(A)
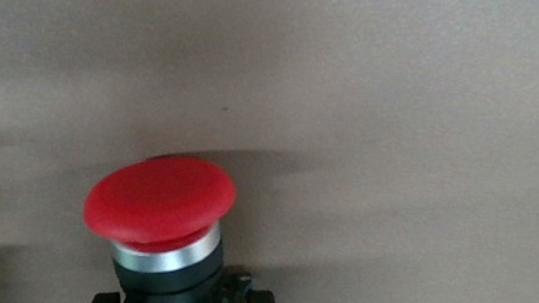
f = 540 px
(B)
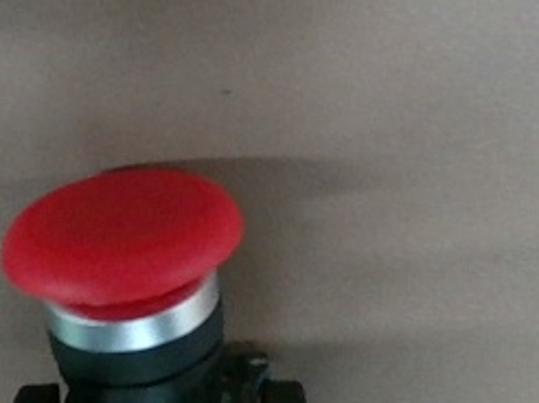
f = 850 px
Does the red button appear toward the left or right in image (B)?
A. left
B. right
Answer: A
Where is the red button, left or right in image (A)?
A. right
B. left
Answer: B
